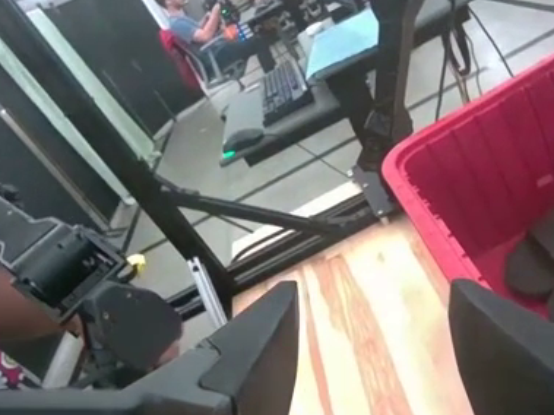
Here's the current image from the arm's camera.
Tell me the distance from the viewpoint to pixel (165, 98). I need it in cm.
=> Roughly 523.8 centimetres from the viewpoint.
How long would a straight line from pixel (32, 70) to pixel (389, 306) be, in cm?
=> Close to 57.1 centimetres.
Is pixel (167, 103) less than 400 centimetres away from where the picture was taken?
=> no
